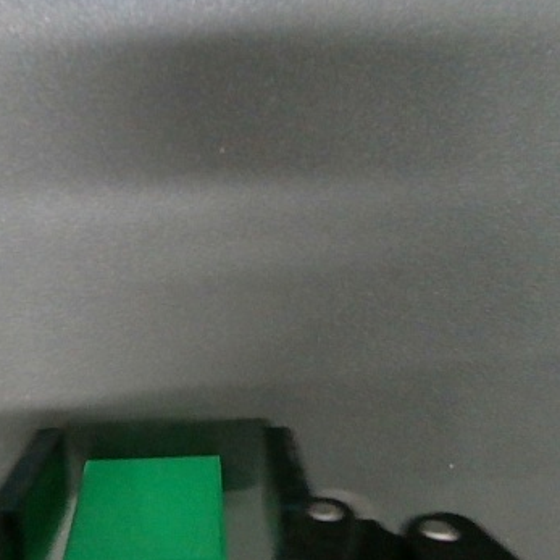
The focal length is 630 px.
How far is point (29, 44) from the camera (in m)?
0.118
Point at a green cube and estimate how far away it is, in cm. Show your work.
Position in the image: (144, 559)
Opposite edges: (68, 544), (223, 544)
Size in the image = 223 - 68 = 155 px
Physical size: about 3.2 cm
Distance = focal length * physical size / size in the image = 630 * 3.2 / 155 = 13.0 cm
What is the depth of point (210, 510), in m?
0.135
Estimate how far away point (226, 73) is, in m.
0.121
